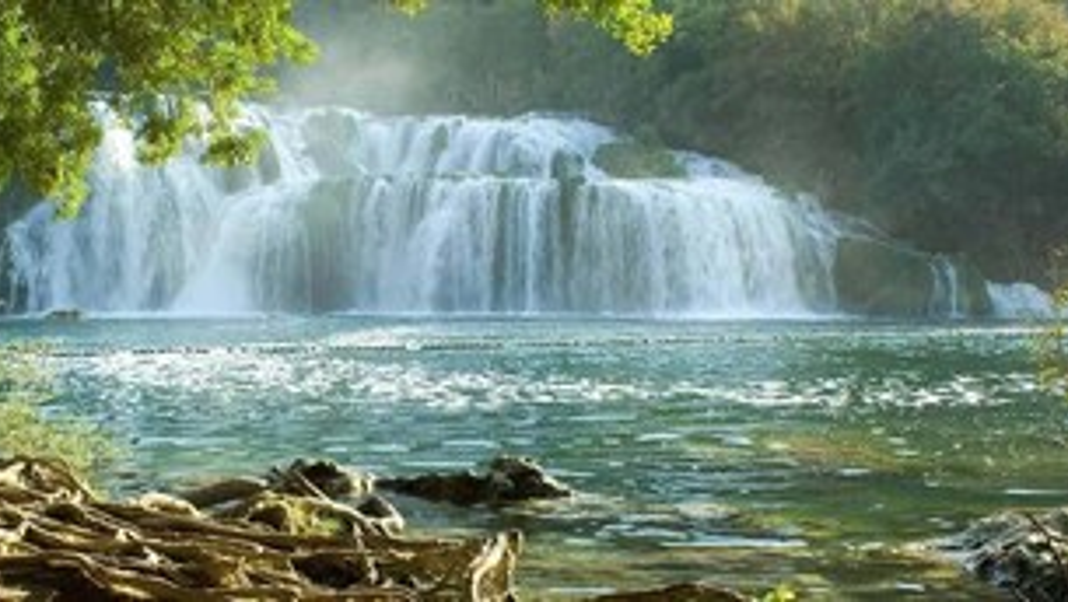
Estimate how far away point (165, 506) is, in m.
10.344
